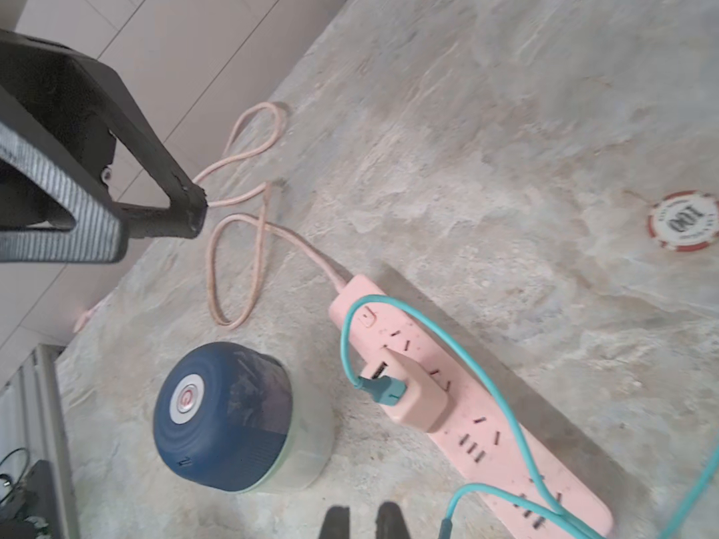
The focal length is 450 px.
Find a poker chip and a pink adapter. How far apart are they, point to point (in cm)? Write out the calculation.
Poker chip: at (688, 218), depth ≈ 28.3 cm
Pink adapter: at (448, 407), depth ≈ 28.6 cm
Offset in the image plane ≈ 18.9 cm
Depth offset = 28.6 − 28.3 = 0.3 cm
Distance = √(offset in the image plane² + depth offset²) = √(18.9² + 0.3²) = 18.9 cm
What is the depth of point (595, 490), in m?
0.25
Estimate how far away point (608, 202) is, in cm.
31.8
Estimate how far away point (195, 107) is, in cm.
67.7
